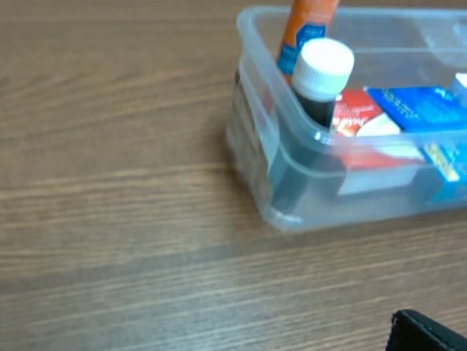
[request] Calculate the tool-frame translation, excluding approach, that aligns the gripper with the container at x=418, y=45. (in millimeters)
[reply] right 187 and up 24
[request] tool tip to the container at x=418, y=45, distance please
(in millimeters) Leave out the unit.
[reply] 336
